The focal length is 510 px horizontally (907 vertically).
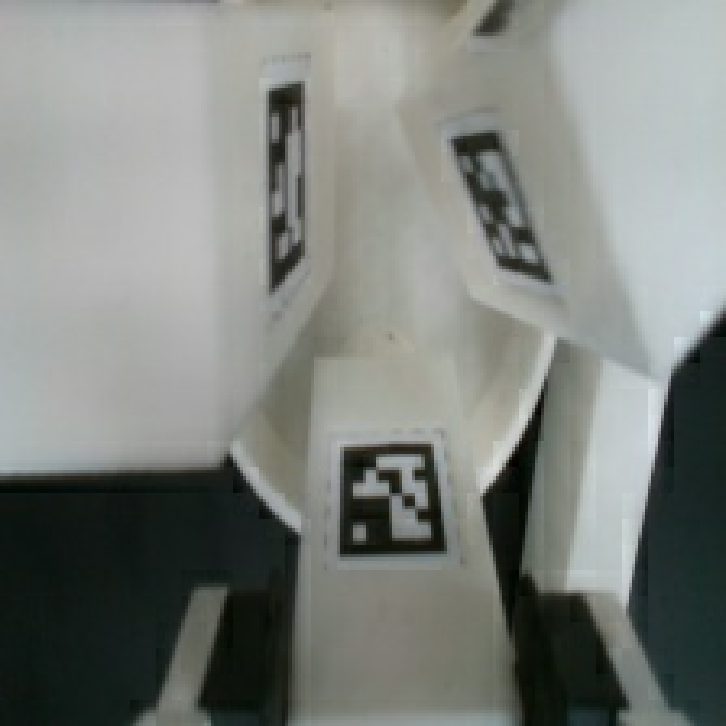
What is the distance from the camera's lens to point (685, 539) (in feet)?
0.62

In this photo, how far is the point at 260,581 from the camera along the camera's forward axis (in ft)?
0.59

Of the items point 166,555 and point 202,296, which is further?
point 166,555

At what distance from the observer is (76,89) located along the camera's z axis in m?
0.06

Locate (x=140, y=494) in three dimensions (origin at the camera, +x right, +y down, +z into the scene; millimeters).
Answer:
(-77, 26, 173)

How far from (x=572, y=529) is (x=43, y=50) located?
15.4 cm

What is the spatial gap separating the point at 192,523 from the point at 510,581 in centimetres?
11.4

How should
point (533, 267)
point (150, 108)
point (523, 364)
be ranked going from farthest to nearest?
point (523, 364)
point (533, 267)
point (150, 108)

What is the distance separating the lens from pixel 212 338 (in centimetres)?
7.1

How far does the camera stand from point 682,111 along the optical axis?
0.225 feet

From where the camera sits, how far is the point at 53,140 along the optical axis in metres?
0.07

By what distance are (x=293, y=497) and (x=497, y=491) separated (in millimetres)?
76

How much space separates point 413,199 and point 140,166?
0.10 metres

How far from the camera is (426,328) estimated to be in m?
0.16

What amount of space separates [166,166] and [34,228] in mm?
18

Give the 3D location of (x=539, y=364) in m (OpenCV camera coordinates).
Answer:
(0.047, 0.001, 0.141)

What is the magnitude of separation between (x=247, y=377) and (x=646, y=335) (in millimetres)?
61

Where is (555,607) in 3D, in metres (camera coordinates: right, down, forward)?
(0.026, 0.020, 0.071)

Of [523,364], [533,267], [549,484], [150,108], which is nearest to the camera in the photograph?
[150,108]

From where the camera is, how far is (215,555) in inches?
7.04

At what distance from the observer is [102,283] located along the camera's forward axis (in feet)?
0.22

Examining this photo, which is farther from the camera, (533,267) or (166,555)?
(166,555)
